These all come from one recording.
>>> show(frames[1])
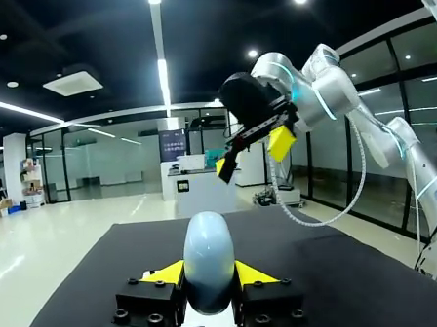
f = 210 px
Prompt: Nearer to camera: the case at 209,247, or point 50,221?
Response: case at 209,247

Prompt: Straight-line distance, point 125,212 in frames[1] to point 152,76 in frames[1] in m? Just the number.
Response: 2.70

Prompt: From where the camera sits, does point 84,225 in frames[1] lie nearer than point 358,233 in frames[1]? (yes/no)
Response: no

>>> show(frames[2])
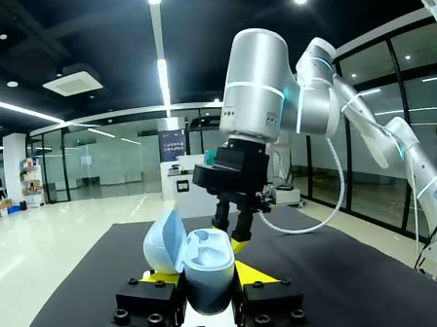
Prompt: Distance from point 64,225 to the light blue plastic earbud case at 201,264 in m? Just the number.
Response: 3.68

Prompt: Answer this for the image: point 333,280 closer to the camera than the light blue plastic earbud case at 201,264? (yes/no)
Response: no

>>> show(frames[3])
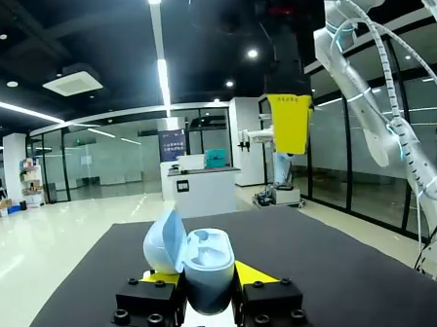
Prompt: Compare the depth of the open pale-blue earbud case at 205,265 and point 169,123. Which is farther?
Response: point 169,123

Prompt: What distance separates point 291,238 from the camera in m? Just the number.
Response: 0.47

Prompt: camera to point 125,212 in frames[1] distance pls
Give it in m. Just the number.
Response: 3.22

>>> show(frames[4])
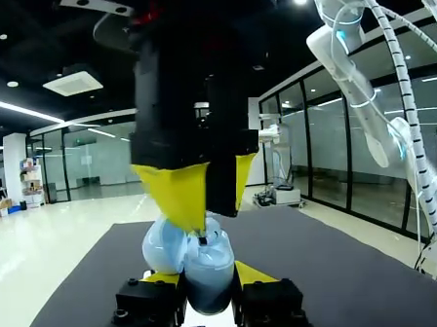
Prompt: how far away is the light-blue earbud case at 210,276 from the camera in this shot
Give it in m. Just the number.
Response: 0.09

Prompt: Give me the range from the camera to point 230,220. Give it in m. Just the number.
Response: 0.66

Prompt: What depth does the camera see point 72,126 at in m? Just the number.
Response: 4.53

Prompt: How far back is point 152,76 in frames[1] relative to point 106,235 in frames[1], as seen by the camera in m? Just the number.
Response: 3.21

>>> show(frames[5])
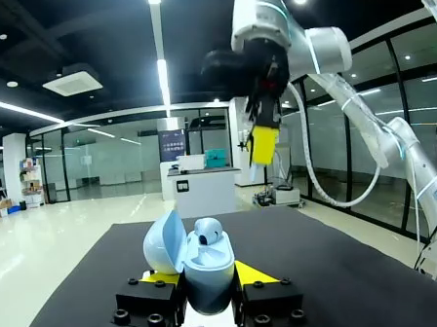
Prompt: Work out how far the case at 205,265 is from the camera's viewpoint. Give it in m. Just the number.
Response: 0.09

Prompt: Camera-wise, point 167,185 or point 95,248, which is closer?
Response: point 95,248

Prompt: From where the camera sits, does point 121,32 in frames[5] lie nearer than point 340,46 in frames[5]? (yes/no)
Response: no

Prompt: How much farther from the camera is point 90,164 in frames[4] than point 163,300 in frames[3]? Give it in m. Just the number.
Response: 4.55

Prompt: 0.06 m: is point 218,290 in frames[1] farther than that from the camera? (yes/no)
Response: yes

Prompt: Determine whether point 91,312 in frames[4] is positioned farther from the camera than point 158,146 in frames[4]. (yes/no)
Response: yes

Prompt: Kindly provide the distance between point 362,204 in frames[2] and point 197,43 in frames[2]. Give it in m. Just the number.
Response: 3.40

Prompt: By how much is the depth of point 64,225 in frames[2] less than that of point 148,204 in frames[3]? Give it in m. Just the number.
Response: 1.16

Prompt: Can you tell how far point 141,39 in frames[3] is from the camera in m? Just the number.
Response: 2.50

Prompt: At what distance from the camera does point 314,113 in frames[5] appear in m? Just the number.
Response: 3.35

